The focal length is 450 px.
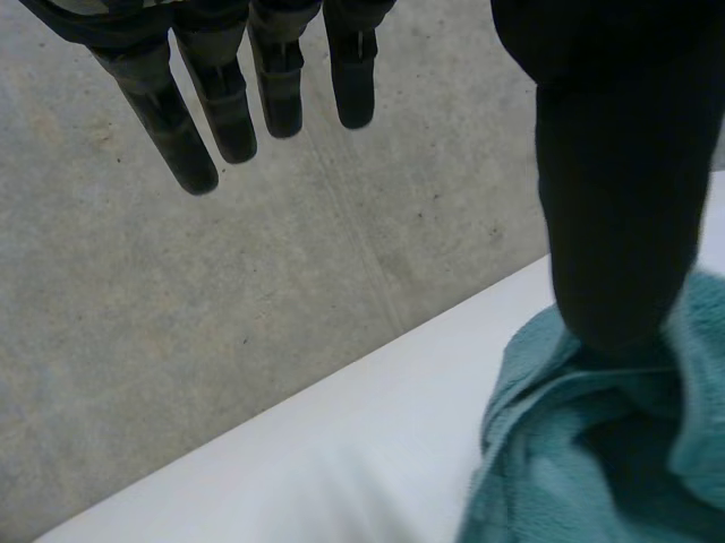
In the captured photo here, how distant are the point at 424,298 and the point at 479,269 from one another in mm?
106

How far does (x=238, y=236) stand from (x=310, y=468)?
308 millimetres

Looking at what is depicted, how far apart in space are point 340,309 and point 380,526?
34.1 centimetres

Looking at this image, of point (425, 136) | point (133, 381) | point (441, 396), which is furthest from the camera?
point (425, 136)

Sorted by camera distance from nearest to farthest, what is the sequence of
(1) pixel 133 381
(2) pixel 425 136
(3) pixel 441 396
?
(3) pixel 441 396
(1) pixel 133 381
(2) pixel 425 136

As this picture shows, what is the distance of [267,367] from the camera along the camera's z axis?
0.61 meters

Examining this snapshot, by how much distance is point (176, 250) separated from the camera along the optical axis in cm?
56.8

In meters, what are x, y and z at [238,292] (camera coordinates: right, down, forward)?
(-0.167, 0.023, 0.595)

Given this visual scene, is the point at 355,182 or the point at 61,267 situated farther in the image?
the point at 355,182

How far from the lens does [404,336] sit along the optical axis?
2.176 ft

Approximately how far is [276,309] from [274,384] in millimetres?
105

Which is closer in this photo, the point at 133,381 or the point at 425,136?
the point at 133,381

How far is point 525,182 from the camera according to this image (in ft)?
2.39

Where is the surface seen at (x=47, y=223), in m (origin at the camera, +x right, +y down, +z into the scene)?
(-0.374, -0.061, 0.520)

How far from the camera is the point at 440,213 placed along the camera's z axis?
0.68m

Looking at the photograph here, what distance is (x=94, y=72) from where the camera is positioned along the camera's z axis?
52.7 cm

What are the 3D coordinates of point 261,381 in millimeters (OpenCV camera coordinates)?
(-141, 147, 612)

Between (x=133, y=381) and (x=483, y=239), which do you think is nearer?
(x=133, y=381)

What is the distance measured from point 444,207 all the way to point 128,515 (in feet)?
1.88

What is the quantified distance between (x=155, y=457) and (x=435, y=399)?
14.90 inches

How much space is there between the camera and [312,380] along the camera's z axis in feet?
2.08

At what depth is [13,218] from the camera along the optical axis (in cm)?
51.0

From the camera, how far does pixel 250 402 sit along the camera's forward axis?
0.61 metres
